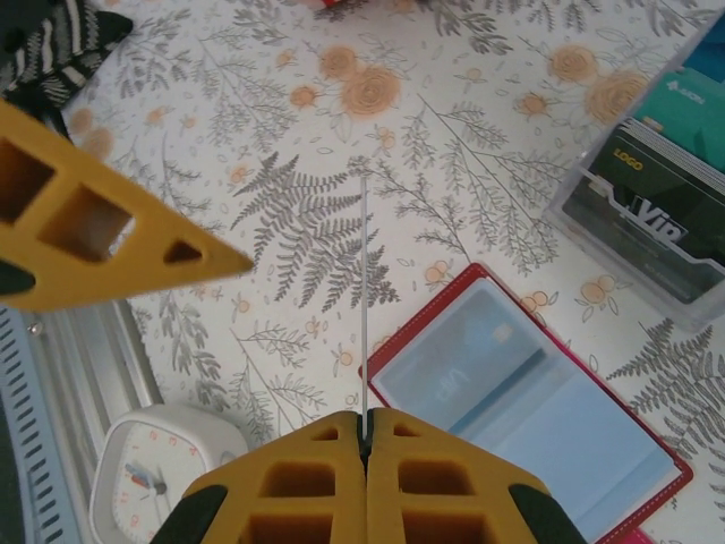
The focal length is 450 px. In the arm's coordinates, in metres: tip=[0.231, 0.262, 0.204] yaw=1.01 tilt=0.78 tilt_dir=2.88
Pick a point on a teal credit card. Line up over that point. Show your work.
Teal credit card: pixel (683, 108)
Going straight down, the gripper lands at: (454, 411)
Gap right in the image ≈ 0.128 m
Gap up in the image ≈ 0.146 m
Image right, in the arm's axes = (cos(yaw), sin(yaw)) = (cos(1.01), sin(1.01)) = (0.532, 0.847)
Image up, in the arm's axes = (-sin(yaw), cos(yaw)) = (-0.847, 0.532)
Move = gap right × image right + gap up × image up = 0.128 × (0.532, 0.847) + 0.146 × (-0.847, 0.532) = (-0.056, 0.186) m
New position = tip + move = (0.231, 0.262) + (-0.056, 0.186) = (0.175, 0.448) m
Length of the move = √((-0.056)² + 0.186²) = 0.194 m
Lined up before moving (within 0.02 m)? 0.194 ≥ 0.02, so no
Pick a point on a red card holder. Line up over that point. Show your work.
Red card holder: pixel (474, 272)
Going straight down, the gripper lands at: (454, 411)
Gap right in the image ≈ 0.017 m
Gap up in the image ≈ 0.084 m
Image right, in the arm's axes = (cos(yaw), sin(yaw)) = (cos(1.01), sin(1.01)) = (0.532, 0.847)
Image up, in the arm's axes = (-sin(yaw), cos(yaw)) = (-0.847, 0.532)
Move = gap right × image right + gap up × image up = 0.017 × (0.532, 0.847) + 0.084 × (-0.847, 0.532) = (-0.062, 0.059) m
New position = tip + move = (0.231, 0.262) + (-0.062, 0.059) = (0.169, 0.321) m
Length of the move = √((-0.062)² + 0.059²) = 0.086 m
Lined up before moving (within 0.02 m)? 0.086 ≥ 0.02, so no
